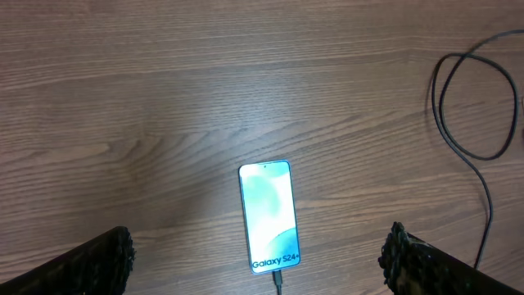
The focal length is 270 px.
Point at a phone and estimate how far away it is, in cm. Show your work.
Location: (273, 248)
Edges: (263, 163), (276, 269)
Span in pixels = √((276 − 263)² + (269 − 163)²) = 107 px
Real span ≈ 15.7 cm
Depth = focal length × real span / span in pixels = 270 × 15.7 / 107 = 39.6 cm
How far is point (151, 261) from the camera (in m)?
0.362
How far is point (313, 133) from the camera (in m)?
0.415
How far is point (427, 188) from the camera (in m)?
0.458
